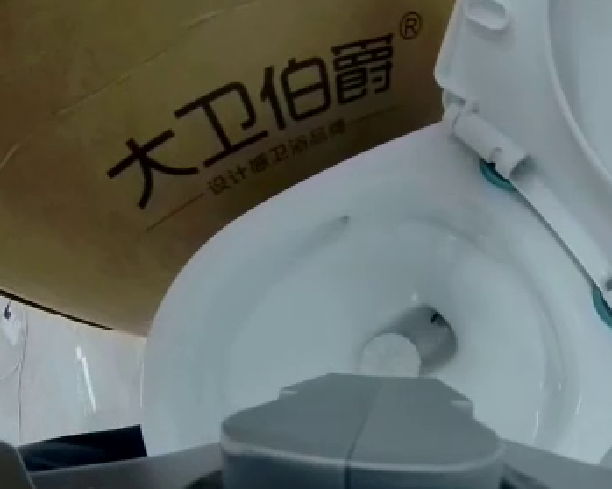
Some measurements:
From the camera, how far is the point at (372, 328)?
=> 0.350 metres
Measure the straight-line distance from the point at (567, 449) to the point at (405, 277).
=> 0.260 metres
What's nearer the camera in this picture, the point at (405, 277) or the point at (565, 191)?
=> the point at (565, 191)
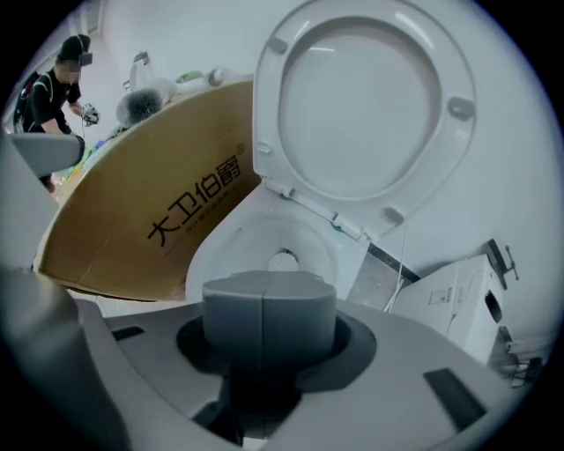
From the camera, how far is the point at (387, 281)?
=> 0.617 metres
Measure the straight-line distance from the point at (232, 191) to the point at (332, 107).
=> 0.381 metres
What's nearer the camera in this picture, the point at (367, 257) or the point at (363, 128)?
=> the point at (363, 128)
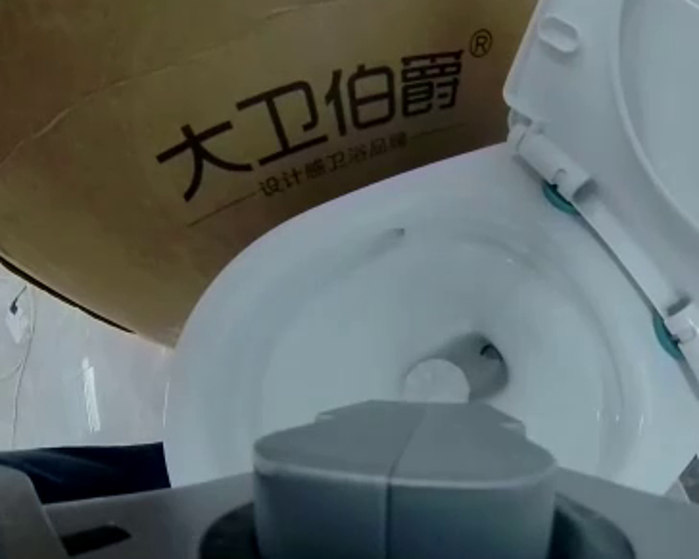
From the camera, how far is the point at (304, 58)?
=> 0.241 metres
Measure the straight-line distance from the point at (596, 387) to the point at (308, 235).
=> 0.301 metres
What's nearer the camera in this picture, the point at (313, 104) or the point at (596, 387)?
=> the point at (596, 387)
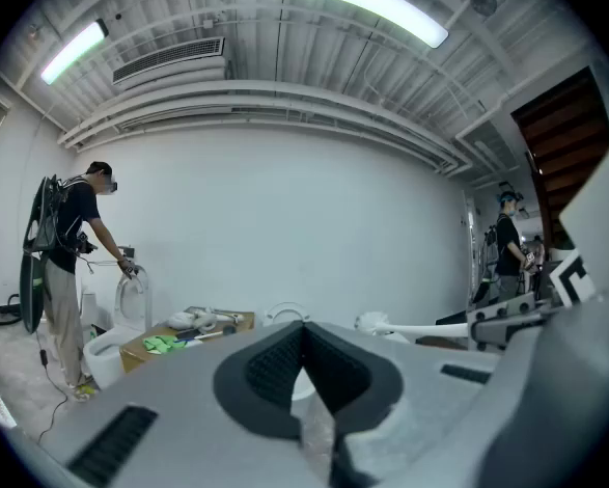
From the camera, how far is the point at (350, 224)?
=> 1.459 metres
Measure the straight-line distance from the point at (350, 224) to the point at (316, 298).
=> 0.753 metres
